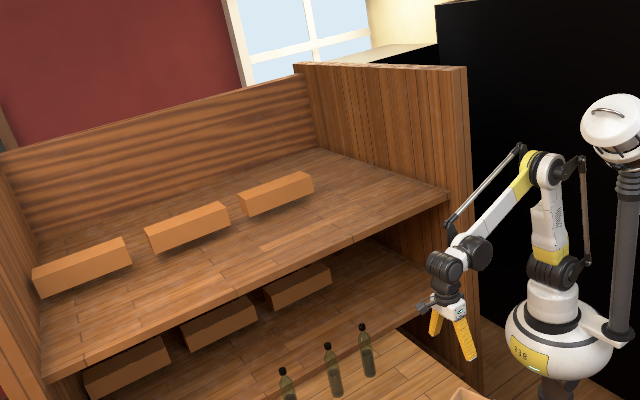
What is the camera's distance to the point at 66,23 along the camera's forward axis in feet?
9.57

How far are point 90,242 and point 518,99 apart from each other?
7.186 feet

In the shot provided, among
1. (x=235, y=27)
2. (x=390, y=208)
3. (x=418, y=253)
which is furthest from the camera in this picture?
(x=235, y=27)

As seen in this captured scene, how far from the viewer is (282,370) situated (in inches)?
58.35

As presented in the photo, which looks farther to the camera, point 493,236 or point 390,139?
point 493,236

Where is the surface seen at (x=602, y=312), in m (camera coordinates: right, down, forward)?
(1.484, 0.591, 2.472)

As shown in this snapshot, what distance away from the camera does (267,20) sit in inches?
136.12

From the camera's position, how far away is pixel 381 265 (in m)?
2.29

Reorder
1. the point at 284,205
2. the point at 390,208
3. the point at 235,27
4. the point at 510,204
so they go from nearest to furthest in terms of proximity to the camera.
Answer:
the point at 510,204 → the point at 390,208 → the point at 284,205 → the point at 235,27

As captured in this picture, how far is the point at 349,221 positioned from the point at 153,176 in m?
1.08

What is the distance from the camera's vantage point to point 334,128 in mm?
2475

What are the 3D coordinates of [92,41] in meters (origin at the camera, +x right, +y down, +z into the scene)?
(-1.455, -1.014, 3.012)

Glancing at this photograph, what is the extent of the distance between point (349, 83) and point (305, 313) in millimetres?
1070

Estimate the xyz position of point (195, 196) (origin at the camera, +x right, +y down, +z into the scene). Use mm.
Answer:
(-614, -17, 2323)

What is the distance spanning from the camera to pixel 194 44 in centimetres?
333.0

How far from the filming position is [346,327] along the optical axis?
1911mm

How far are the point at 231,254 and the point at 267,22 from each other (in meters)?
2.32

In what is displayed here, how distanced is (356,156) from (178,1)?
5.940ft

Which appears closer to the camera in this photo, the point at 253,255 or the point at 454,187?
the point at 253,255

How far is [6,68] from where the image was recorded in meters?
2.82

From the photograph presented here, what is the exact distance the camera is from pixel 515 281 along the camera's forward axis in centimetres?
294.5

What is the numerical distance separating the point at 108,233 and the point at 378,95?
4.379ft

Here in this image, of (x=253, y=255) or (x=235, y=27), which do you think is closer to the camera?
(x=253, y=255)
